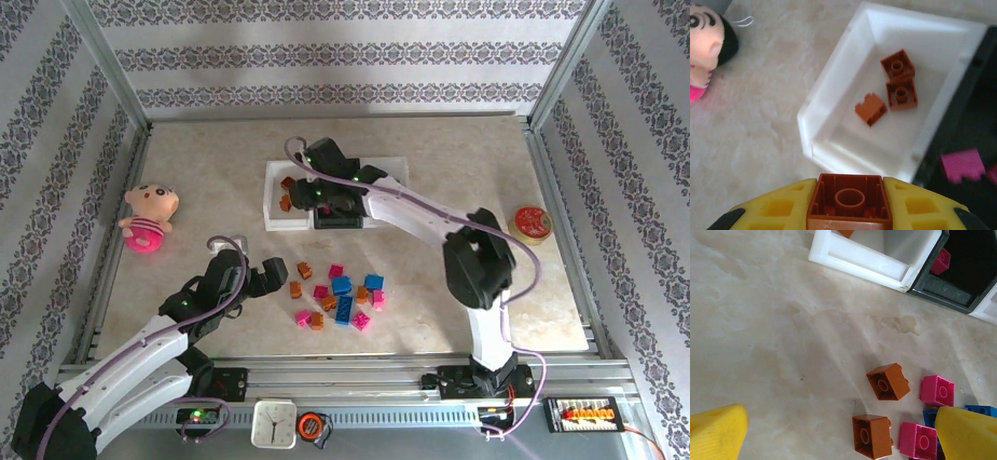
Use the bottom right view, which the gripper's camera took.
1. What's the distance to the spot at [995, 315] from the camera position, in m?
~0.288 meters
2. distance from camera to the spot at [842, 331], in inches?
~8.0 inches
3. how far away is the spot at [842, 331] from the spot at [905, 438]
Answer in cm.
~13.0 centimeters
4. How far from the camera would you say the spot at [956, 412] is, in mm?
~82 millimeters
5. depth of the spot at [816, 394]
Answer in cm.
~17.6 centimeters
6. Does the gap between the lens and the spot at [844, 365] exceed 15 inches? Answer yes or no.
No
